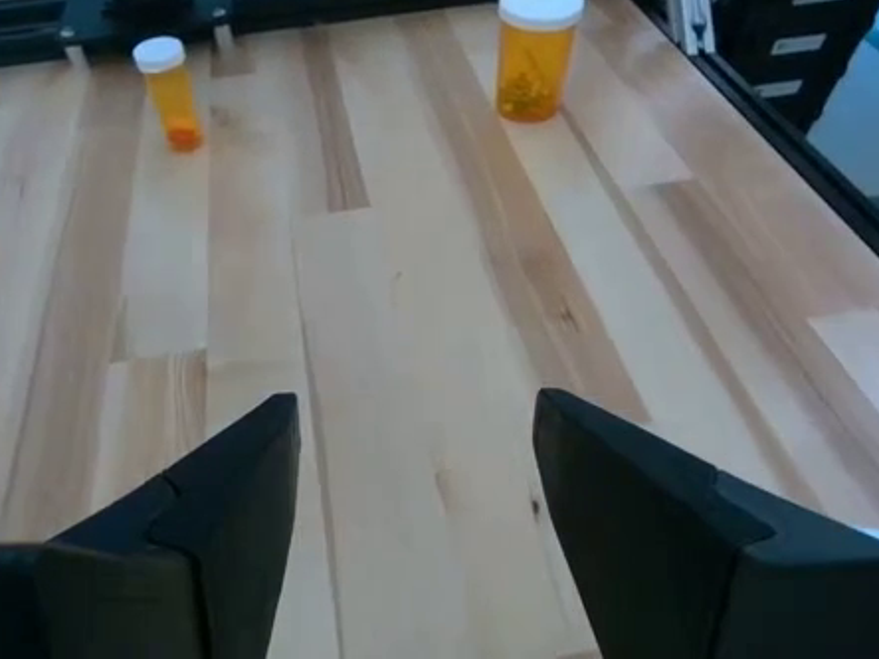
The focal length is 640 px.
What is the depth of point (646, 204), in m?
0.334
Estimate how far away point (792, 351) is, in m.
0.269
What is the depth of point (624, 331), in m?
0.282
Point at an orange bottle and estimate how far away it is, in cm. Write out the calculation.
Location: (159, 54)
Edge pixels: (152, 37), (197, 147)
Apparent size = √((197 − 152)² + (147 − 37)²) = 119 px
Actual size ≈ 6.6 cm
Depth = focal length × actual size / apparent size = 640 × 6.6 / 119 = 35.5 cm
